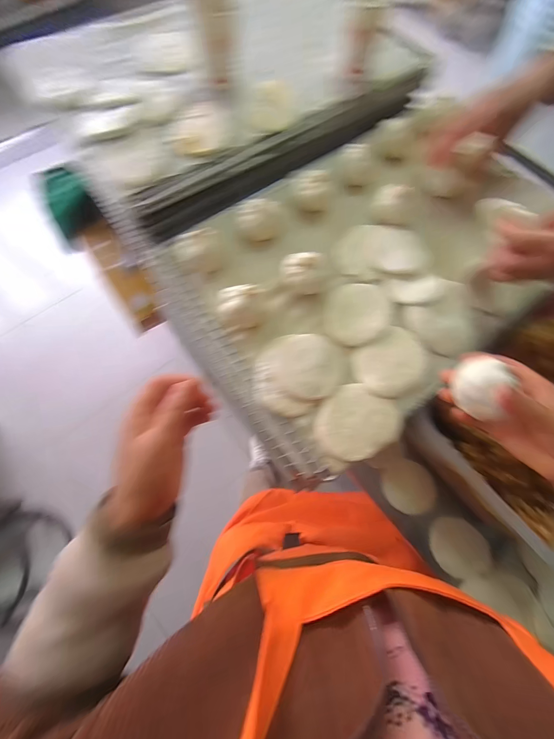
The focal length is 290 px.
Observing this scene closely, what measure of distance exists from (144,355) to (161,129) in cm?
128.3

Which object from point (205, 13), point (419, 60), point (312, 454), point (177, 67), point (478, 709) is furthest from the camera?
point (419, 60)

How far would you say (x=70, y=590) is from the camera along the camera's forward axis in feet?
0.701

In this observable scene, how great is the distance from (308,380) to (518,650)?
0.266 m

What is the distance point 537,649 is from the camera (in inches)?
7.83

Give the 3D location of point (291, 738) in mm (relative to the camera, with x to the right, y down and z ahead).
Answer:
(7, 195, 151)

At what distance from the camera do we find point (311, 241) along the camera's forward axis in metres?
0.422

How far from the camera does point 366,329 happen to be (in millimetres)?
386

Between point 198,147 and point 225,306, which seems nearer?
point 225,306

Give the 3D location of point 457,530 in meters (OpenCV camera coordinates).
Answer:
(0.291, 0.260, 0.462)

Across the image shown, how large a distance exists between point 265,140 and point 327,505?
70.7 centimetres

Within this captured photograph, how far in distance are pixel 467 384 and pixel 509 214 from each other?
0.789ft

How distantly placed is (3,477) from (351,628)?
4.816 feet

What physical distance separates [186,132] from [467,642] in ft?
2.031

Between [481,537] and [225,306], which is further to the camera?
[481,537]

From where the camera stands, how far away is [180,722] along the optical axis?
0.164 meters

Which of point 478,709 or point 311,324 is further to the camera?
point 311,324

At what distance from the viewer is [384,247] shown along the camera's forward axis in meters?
0.431

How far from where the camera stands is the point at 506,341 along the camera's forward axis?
16.25 inches

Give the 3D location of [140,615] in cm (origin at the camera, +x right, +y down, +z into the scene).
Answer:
(-12.4, 22.3, 26.0)

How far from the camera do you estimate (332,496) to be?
70.5 centimetres

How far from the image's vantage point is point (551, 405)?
0.808ft

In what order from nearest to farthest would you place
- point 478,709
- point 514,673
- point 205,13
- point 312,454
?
point 478,709 → point 514,673 → point 312,454 → point 205,13
